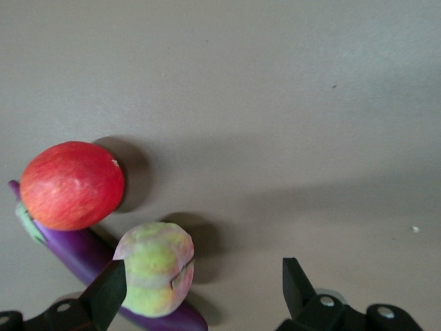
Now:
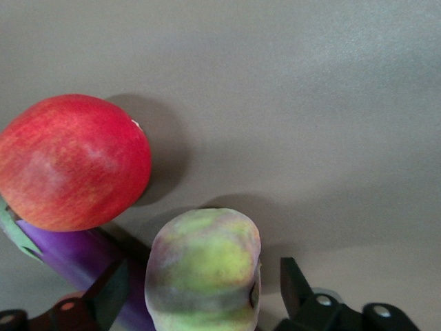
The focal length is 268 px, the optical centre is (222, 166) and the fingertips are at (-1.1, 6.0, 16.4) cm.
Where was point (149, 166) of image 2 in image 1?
[121, 191]
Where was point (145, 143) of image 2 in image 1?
[119, 176]
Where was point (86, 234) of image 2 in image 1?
[78, 232]
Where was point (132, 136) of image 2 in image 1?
[109, 173]
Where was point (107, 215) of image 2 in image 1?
[90, 222]
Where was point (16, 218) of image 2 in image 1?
[32, 218]
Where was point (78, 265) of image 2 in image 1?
[70, 252]
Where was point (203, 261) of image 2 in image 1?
[143, 258]
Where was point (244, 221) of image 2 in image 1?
[178, 234]
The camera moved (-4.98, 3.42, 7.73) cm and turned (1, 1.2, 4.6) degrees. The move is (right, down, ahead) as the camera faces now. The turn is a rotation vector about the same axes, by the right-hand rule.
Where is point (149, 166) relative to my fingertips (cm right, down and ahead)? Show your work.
Same point in image 1: (121, 191)
Lens distortion: small
Without the rotation = (121, 191) rotated by (-1, -1.2, -4.6) degrees = (117, 204)
Shift in y = 204 - 166 = 38 px
Pixels from centre = 204 - 166 = 38 px
Depth = (focal length * move down - pixels from centre * move ahead) / shift = (268 * 3.42 - 38 * 7.73) / 38 = (916.56 - 293.74) / 38 = 622.82 / 38 = 16.4 cm
Right of the camera = (x - centre x) * depth / focal length = (149 - 222) * 16.4 / 268 = -4.5 cm
Down from the camera = (y - centre y) * depth / focal length = (166 - 166) * 16.4 / 268 = 0.0 cm
Offset = (right, down, depth) - fingertips = (-4.5, 0.0, 16.4) - (-1.1, 6.0, 16.4) = (-3.4, -6.0, 0.0) cm
If I closed now, would that point be between the fingertips? no
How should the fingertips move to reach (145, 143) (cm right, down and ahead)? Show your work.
Same point in image 1: (119, 176)
Lens distortion: small
Without the rotation = (119, 176) rotated by (-1, -1.2, -4.6) degrees = (114, 189)
Shift in y = 189 - 143 = 46 px
Pixels from centre = 189 - 166 = 23 px
Depth = (focal length * move down - pixels from centre * move ahead) / shift = (268 * 3.42 - 23 * 7.73) / 46 = (916.56 - 177.79) / 46 = 738.77 / 46 = 16.1 cm
Right of the camera = (x - centre x) * depth / focal length = (145 - 222) * 16.1 / 268 = -4.6 cm
Down from the camera = (y - centre y) * depth / focal length = (143 - 166) * 16.1 / 268 = -1.4 cm
Offset = (right, down, depth) - fingertips = (-4.6, -1.4, 16.1) - (-1.1, 6.0, 16.4) = (-3.5, -7.4, -0.3) cm
If I closed now, would that point be between the fingertips? no
